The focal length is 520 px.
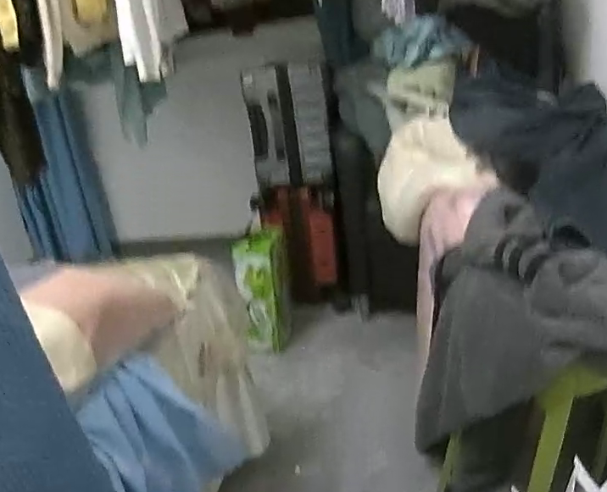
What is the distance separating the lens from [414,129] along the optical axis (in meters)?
1.305

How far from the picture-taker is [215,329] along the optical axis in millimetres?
879

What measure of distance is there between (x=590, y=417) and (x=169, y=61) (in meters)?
1.401

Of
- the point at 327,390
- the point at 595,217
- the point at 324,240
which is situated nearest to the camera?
the point at 595,217

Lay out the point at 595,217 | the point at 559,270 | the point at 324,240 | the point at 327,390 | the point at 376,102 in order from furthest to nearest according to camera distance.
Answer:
1. the point at 324,240
2. the point at 376,102
3. the point at 327,390
4. the point at 595,217
5. the point at 559,270

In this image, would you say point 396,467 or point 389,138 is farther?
point 389,138

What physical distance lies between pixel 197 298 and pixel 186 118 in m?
1.594

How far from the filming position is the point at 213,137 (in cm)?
227.2

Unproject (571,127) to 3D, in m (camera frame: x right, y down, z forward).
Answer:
(0.557, -0.274, 0.972)

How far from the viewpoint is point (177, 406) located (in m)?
0.644

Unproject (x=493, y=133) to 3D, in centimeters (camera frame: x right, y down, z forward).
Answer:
(39.6, -24.9, 102.7)

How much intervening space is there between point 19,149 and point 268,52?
1.052 meters

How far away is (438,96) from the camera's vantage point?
4.367 feet

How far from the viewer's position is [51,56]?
3.799 feet

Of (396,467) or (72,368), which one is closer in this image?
(72,368)

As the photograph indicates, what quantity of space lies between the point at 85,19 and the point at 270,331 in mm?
1076

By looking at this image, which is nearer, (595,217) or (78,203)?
(595,217)

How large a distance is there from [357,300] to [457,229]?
2.423 ft

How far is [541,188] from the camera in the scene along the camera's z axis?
92.8cm

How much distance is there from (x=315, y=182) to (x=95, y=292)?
3.709ft

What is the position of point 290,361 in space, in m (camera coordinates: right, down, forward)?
(-0.038, 0.342, 1.526)

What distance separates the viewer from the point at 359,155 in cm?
152.3

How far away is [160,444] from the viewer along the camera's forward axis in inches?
24.43
